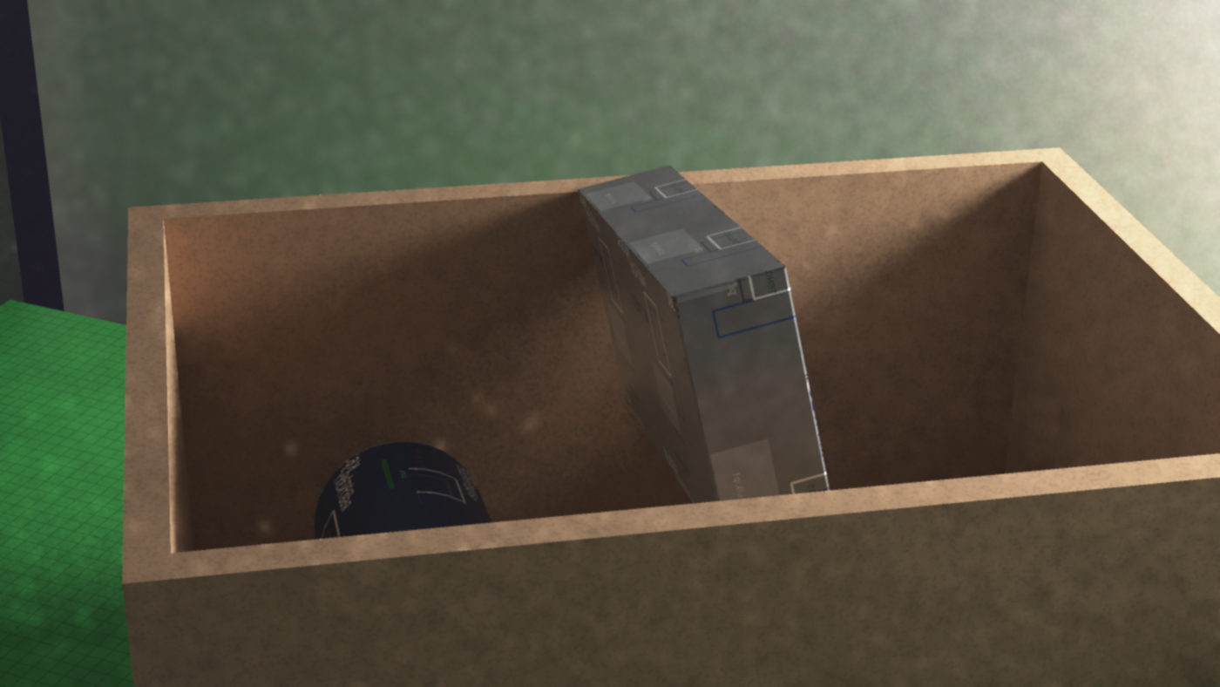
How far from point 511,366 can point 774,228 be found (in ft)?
0.396

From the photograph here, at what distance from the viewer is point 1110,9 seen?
95.1cm

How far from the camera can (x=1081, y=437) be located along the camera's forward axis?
2.685ft

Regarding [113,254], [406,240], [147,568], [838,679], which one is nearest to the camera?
[147,568]

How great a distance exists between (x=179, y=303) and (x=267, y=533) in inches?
4.40

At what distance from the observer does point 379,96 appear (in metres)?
1.129

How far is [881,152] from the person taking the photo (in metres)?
1.026

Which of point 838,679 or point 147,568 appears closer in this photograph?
point 147,568

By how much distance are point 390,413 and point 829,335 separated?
0.186 metres

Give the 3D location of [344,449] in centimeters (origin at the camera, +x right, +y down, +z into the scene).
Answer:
(-10.8, 4.3, 83.0)

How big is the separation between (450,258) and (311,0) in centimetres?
36.9

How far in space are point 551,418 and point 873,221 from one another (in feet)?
0.510

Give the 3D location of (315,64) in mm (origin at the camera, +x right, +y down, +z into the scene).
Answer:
(-165, -156, 1136)

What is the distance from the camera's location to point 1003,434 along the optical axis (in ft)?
2.931

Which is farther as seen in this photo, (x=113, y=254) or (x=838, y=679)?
(x=113, y=254)

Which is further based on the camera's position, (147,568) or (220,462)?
(220,462)

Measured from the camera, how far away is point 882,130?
40.20 inches

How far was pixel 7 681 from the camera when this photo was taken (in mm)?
873

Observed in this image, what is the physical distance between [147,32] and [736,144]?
1.181 ft

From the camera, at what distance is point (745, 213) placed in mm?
818

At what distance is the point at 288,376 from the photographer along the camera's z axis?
2.658 feet

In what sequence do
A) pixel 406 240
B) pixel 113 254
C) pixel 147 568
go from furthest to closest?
pixel 113 254 → pixel 406 240 → pixel 147 568

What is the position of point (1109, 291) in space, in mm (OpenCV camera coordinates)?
(192, -20, 781)
